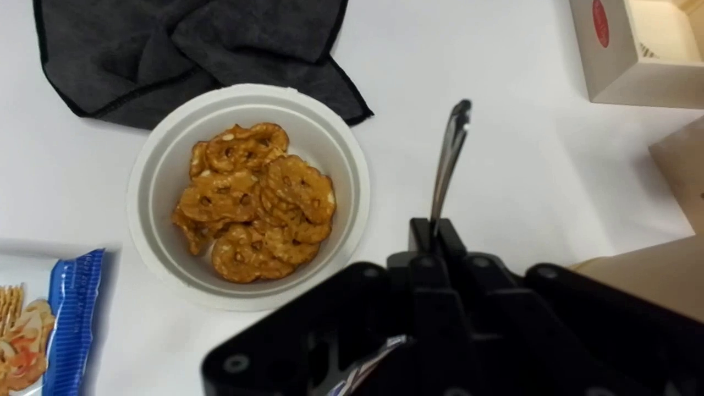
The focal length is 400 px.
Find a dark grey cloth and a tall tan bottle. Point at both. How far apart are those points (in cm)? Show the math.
Dark grey cloth: pixel (209, 44), depth ≈ 32.9 cm
Tall tan bottle: pixel (649, 275), depth ≈ 20.7 cm
Offset in the image plane ≈ 31.6 cm
Depth offset = 32.9 - 20.7 = 12.2 cm
Total distance = √(offset in the image plane² + depth offset²) = √(31.6² + 12.2²) = 33.9 cm
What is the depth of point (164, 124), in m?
0.268
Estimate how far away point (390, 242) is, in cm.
32.0
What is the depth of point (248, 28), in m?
0.329
